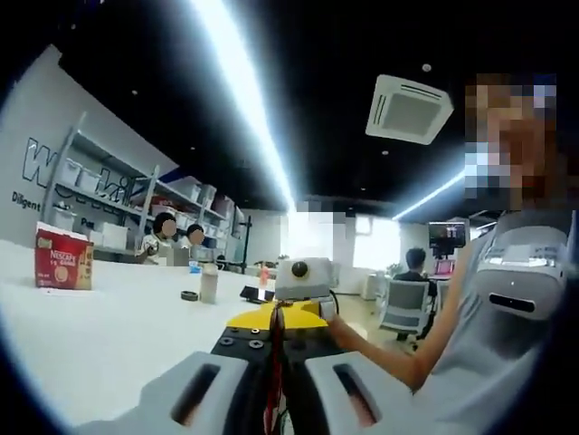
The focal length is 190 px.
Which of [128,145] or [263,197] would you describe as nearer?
[128,145]

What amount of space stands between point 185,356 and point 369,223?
5.375 m

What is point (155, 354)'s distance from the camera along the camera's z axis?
0.244m

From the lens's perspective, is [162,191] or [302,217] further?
[302,217]

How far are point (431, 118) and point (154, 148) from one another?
422.8 cm

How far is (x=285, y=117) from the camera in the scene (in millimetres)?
2155

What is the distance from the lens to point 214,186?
4615 mm

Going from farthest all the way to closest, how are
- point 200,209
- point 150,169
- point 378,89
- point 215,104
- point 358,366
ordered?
1. point 200,209
2. point 150,169
3. point 215,104
4. point 378,89
5. point 358,366

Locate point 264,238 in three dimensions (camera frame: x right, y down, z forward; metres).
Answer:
(-0.519, 0.508, 5.236)

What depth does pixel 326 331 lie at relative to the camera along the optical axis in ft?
0.243

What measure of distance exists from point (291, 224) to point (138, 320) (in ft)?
16.144

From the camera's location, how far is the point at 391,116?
5.280ft

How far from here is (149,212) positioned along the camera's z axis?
106.87 inches

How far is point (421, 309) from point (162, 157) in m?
4.571

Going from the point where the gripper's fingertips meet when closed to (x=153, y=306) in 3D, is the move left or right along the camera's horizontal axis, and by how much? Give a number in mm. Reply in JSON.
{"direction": "left", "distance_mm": 442}

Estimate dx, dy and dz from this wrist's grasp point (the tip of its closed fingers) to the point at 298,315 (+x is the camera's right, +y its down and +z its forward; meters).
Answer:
(0.010, 0.000, -0.032)

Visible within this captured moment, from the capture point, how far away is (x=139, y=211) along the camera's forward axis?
2162 mm

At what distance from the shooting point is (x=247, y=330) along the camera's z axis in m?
0.079

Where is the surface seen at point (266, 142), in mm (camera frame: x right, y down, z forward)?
(-247, -1123, 2613)

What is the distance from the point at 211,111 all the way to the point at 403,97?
90.04 inches

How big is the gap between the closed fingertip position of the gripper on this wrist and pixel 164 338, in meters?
0.417

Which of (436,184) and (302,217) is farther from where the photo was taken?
(302,217)

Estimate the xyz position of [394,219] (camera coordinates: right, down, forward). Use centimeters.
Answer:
(319.2, -1.5, 481.4)

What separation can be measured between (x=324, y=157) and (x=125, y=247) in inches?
130.33

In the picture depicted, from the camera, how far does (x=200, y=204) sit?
363.5cm

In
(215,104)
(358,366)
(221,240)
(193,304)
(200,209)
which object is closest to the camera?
(358,366)

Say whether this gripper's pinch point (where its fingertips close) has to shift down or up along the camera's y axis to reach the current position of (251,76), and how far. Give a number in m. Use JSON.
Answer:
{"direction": "up", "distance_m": 1.504}
